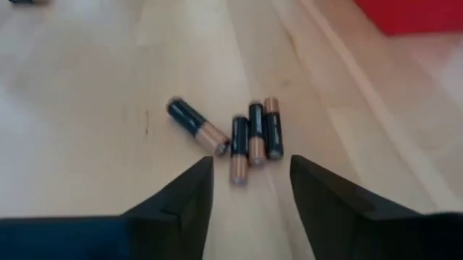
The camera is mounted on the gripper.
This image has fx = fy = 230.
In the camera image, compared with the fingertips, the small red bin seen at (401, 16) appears higher.
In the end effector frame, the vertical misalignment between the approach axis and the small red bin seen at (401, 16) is 0.077 m up.
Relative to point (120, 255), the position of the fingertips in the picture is higher.
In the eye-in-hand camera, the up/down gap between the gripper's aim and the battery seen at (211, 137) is 0.003 m up.
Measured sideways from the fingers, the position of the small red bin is 0.133 m to the right.
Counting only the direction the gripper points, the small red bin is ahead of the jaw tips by 0.122 m.
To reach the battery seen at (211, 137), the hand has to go left.
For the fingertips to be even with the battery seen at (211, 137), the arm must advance 0.032 m.
